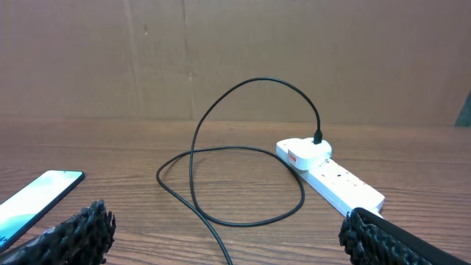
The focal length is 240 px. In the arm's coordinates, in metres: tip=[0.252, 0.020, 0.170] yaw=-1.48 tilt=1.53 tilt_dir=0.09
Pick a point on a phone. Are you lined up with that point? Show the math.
Phone: pixel (23, 209)
Where the gripper would land if lowered straight down: below the picture
Gap right in the picture ~ -0.306 m
Gap up in the picture ~ 0.186 m
Picture right, in the arm's axes = (cos(yaw), sin(yaw)) = (cos(-1.48), sin(-1.48)) = (0.091, -0.996)
Picture up, in the arm's axes = (-sin(yaw), cos(yaw)) = (0.996, 0.091)
Move = gap right * picture right + gap up * picture up = -0.306 * (0.091, -0.996) + 0.186 * (0.996, 0.091) = (0.157, 0.322) m
Target = tip + move = (0.252, 0.020) + (0.157, 0.322) = (0.409, 0.342) m
Distance to move = sqrt(0.157**2 + 0.322**2) = 0.358 m
Lined up (within 0.02 m)? 0.358 >= 0.02, so no
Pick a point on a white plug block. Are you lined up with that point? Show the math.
White plug block: pixel (346, 191)
Where the gripper would land if lowered straight down: below the picture
Gap right in the picture ~ 0.157 m
Gap up in the picture ~ 0.195 m
Picture right, in the arm's axes = (cos(yaw), sin(yaw)) = (cos(-1.48), sin(-1.48)) = (0.091, -0.996)
Picture up, in the arm's axes = (-sin(yaw), cos(yaw)) = (0.996, 0.091)
Move = gap right * picture right + gap up * picture up = 0.157 * (0.091, -0.996) + 0.195 * (0.996, 0.091) = (0.209, -0.139) m
Target = tip + move = (0.252, 0.020) + (0.209, -0.139) = (0.461, -0.119) m
Distance to move = sqrt(0.209**2 + (-0.139)**2) = 0.251 m
Lined up (within 0.02 m)? 0.251 >= 0.02, so no
